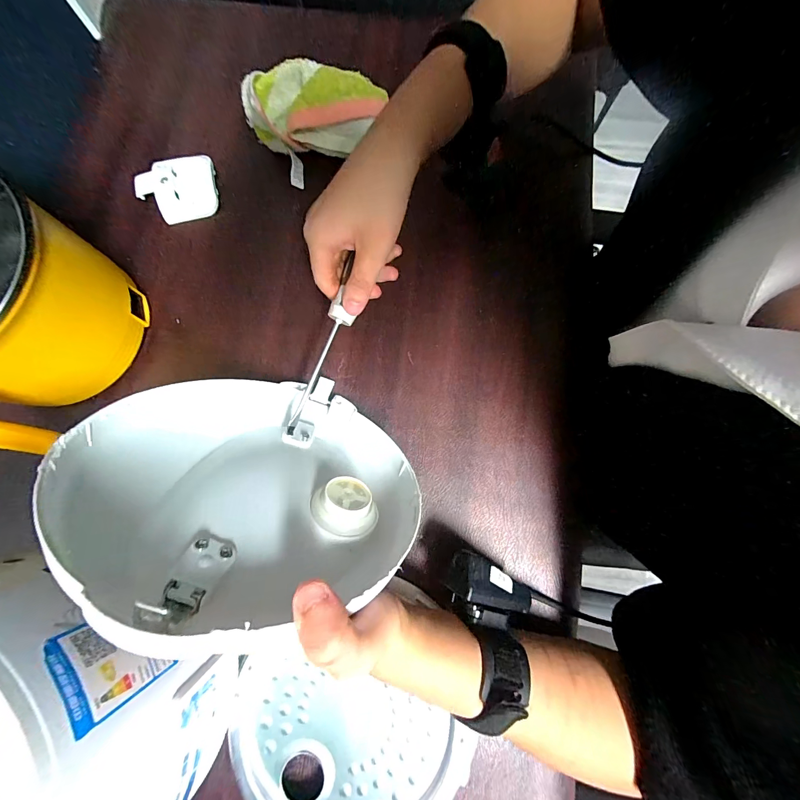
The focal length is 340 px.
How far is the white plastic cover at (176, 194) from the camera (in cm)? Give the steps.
Endpoints: (134, 190), (218, 190)
Physical span ≈ 9.3 cm
Span in the image = 218 − 134 = 84 px
Depth = focal length × physical span ÷ span in the image = 340 × 9.3 ÷ 84 = 37.6 cm
